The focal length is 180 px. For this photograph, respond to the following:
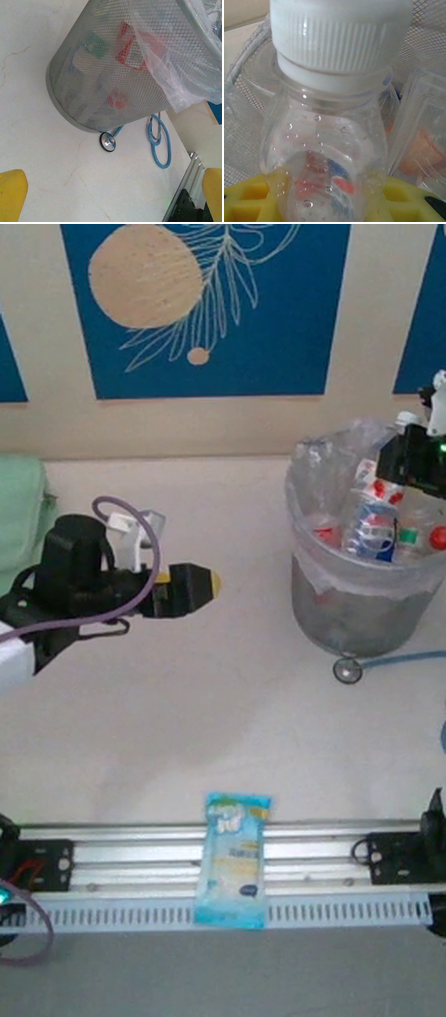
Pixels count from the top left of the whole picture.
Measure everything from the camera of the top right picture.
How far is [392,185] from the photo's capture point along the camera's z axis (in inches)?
2.90

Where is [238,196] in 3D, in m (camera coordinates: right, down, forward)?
(-0.034, 0.030, 0.061)

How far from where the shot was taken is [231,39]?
1.866 feet

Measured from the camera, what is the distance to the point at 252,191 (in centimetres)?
6.9

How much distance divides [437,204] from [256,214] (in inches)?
2.35

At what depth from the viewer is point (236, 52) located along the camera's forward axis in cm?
55.6

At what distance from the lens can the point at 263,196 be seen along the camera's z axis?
7.0 centimetres

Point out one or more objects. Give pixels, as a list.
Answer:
- bin [254, 97]
- clear plastic bottle [323, 138]

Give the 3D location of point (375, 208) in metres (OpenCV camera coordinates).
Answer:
(0.013, 0.032, 0.059)

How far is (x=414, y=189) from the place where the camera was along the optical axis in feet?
0.234

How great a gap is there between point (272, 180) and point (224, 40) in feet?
2.210

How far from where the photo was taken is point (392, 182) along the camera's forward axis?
0.248 ft

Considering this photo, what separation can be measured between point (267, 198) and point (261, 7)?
22.98 inches

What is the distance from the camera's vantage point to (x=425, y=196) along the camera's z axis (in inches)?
2.62
